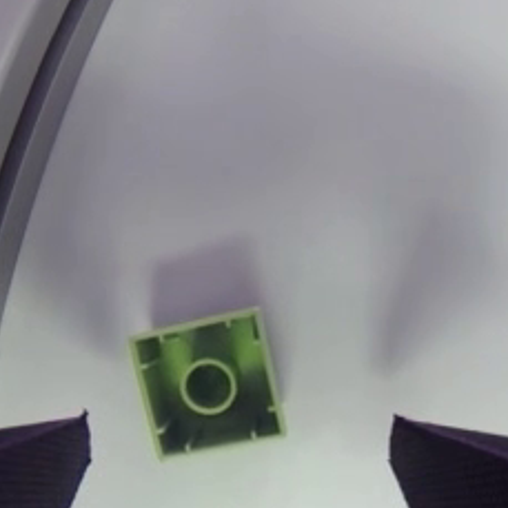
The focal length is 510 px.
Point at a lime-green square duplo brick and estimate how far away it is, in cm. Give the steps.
Location: (205, 369)
Edge pixels: (143, 399), (271, 370)
Size in pixels = sqrt((271 - 143)^2 + (399 - 370)^2) = 131 px
Physical size: about 3.2 cm
Depth = focal length * physical size / size in pixels = 510 * 3.2 / 131 = 12.5 cm
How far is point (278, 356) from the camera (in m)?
0.139
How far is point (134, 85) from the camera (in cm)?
14.2
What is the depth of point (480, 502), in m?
0.070
